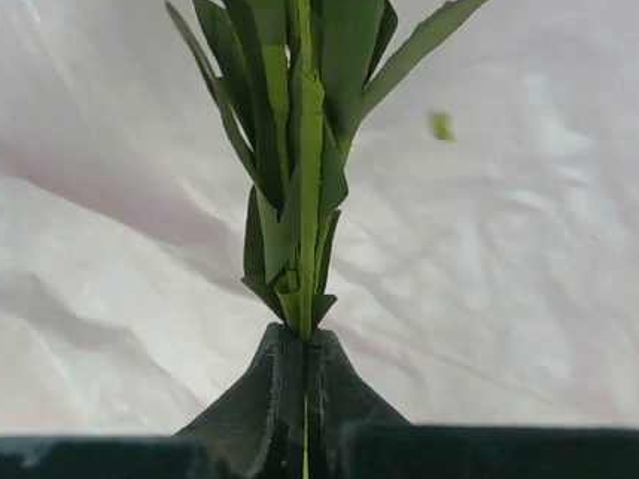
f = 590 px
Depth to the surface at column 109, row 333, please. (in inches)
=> About 9.6in.
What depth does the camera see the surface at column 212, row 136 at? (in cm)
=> About 23.1cm.
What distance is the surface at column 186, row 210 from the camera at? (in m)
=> About 0.237m.
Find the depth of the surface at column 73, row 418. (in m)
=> About 0.250m.
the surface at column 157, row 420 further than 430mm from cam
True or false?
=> False.
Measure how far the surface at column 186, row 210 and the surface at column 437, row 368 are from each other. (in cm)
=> About 13.8cm.
